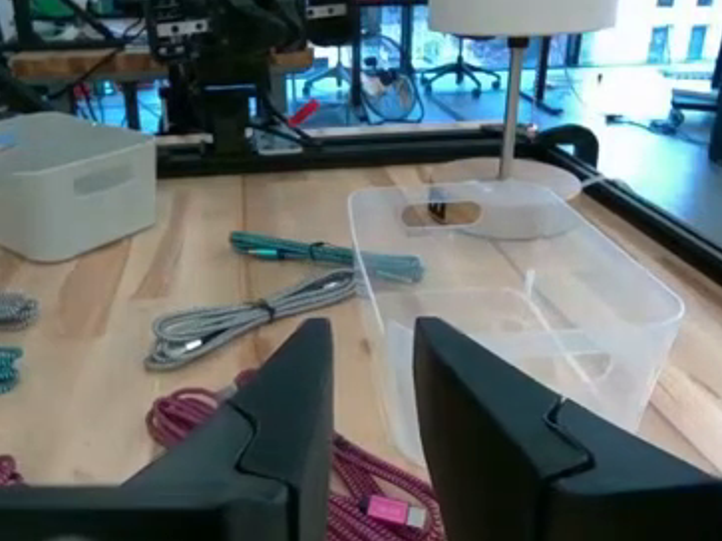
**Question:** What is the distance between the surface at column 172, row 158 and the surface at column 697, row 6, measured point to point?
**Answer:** ~178.4 inches.

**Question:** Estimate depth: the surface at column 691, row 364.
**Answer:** ~16.0 inches.

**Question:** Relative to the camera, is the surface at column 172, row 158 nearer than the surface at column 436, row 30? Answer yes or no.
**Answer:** No.

